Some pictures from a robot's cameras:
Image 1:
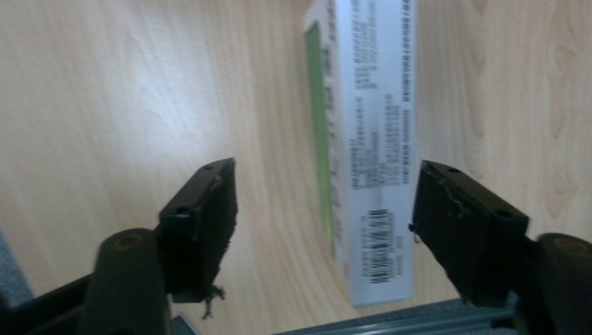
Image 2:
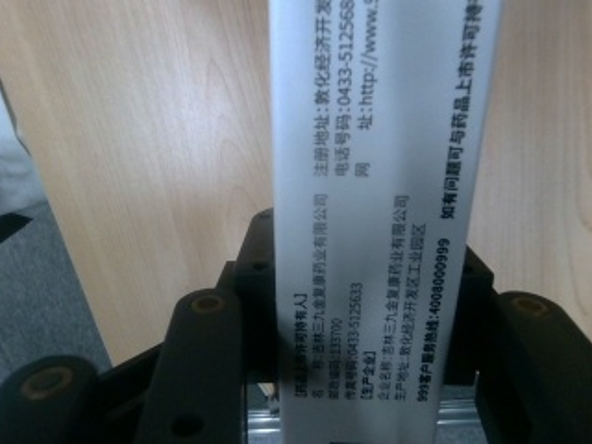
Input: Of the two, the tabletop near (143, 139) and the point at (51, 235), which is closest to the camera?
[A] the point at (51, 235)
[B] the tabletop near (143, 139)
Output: B
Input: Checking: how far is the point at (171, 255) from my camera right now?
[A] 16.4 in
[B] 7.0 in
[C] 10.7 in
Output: C
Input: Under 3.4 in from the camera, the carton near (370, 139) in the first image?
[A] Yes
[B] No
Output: B
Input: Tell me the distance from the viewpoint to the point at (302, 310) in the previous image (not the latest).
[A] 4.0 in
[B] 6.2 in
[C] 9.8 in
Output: C
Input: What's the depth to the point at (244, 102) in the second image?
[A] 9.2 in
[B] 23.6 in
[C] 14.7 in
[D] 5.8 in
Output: A
